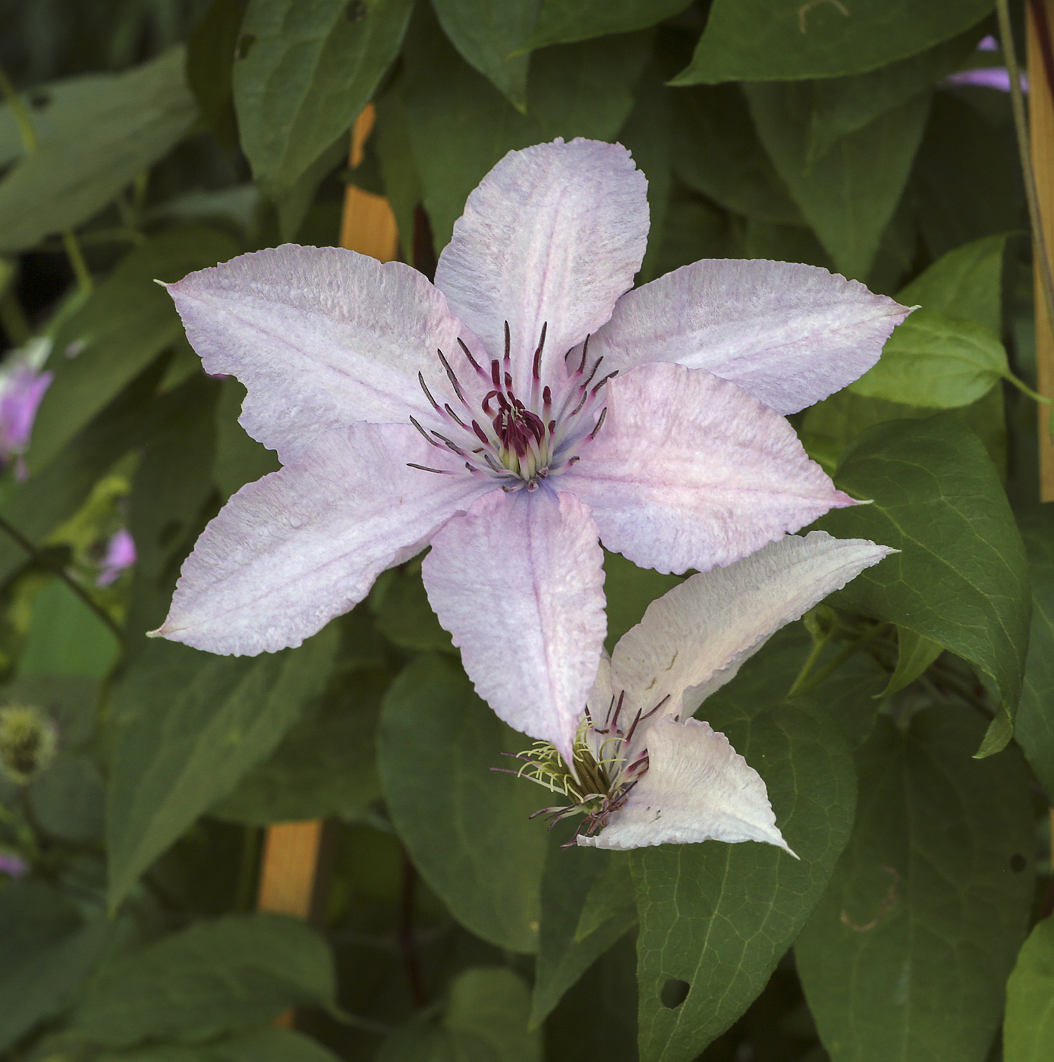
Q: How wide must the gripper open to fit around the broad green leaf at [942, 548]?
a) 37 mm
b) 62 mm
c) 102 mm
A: a) 37 mm
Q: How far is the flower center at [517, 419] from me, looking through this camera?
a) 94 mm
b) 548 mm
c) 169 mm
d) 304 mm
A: d) 304 mm
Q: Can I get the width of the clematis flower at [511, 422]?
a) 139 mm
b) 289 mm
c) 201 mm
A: a) 139 mm
